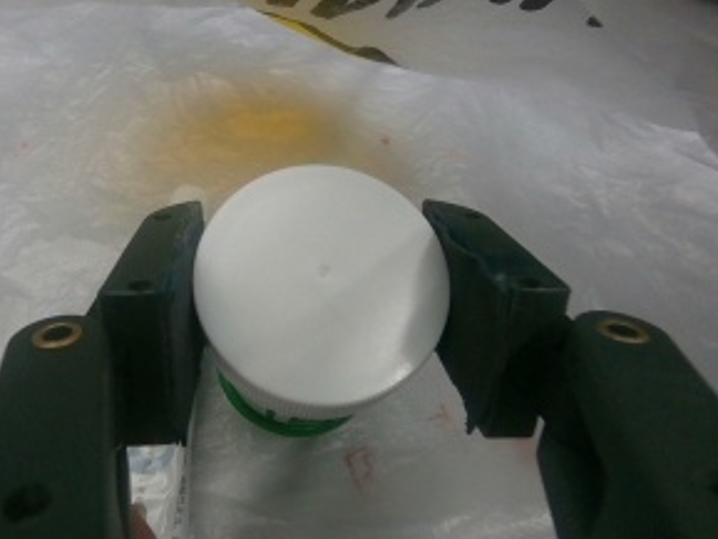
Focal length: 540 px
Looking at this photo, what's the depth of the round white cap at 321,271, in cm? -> About 9.5 centimeters.
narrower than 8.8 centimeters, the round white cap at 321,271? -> Yes.
